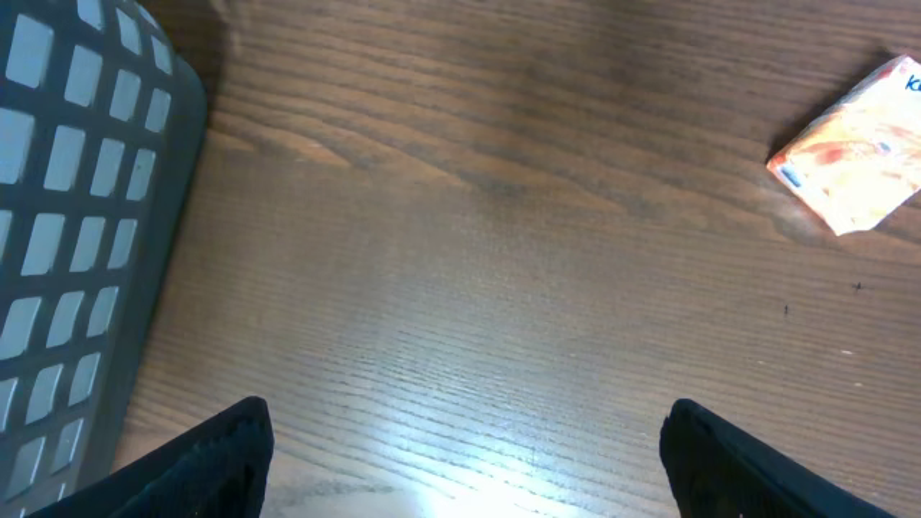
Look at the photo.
To get my fingers lined up with the grey lattice basket located at (101, 92), which way and how far do I move sideways?
left: 156 millimetres
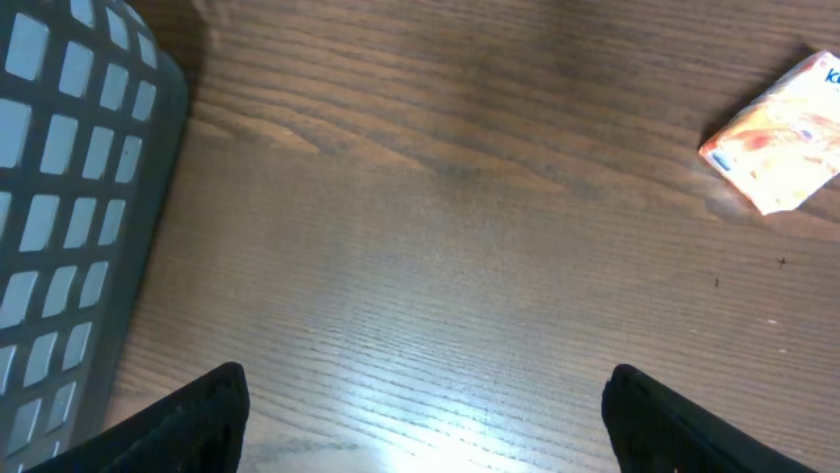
To get my fingers lined up with the grey lattice basket located at (92, 84), which way and how far do I move sideways?
left: 156 millimetres
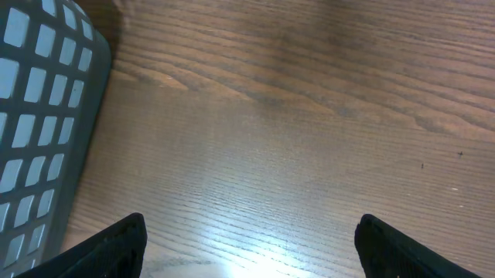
To get my fingers lined up with the grey lattice basket located at (54, 49), which way and how far do I move sideways?
left: 155 millimetres
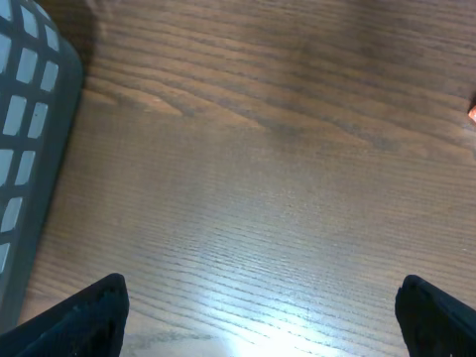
To get my fingers lined up with the grey lattice basket located at (10, 62), which way and how far do I move sideways?
left: 155 millimetres
